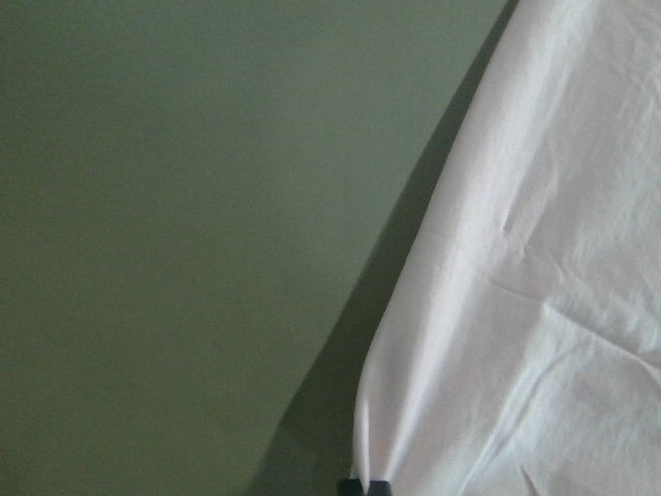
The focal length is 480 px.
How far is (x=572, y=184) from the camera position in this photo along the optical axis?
0.687 feet

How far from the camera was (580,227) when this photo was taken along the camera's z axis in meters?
0.207

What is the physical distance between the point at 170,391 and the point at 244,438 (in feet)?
0.112

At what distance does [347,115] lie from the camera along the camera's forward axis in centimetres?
20.5

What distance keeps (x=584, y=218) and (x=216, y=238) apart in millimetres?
157

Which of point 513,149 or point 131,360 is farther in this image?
point 513,149

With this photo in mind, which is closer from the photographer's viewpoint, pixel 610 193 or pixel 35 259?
pixel 35 259

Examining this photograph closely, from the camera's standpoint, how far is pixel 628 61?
21.8 centimetres

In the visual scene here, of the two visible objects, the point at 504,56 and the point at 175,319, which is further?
the point at 504,56

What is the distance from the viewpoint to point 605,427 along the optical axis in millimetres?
198

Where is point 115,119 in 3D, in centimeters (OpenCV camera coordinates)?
(-8.9, -5.4, 19.8)

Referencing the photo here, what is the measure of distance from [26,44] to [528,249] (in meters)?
0.228

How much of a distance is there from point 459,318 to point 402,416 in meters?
0.048

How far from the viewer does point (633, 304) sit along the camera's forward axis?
20.5 centimetres

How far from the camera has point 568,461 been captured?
19.9 cm

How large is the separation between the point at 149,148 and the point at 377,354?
0.125 meters

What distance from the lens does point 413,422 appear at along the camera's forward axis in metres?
0.187

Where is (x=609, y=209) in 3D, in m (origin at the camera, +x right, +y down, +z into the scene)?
(0.122, -0.018, 0.209)

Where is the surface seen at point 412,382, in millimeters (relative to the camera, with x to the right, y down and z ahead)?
(32, 51, 187)

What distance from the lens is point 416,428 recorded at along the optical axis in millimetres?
188

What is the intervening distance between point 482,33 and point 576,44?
0.044 meters
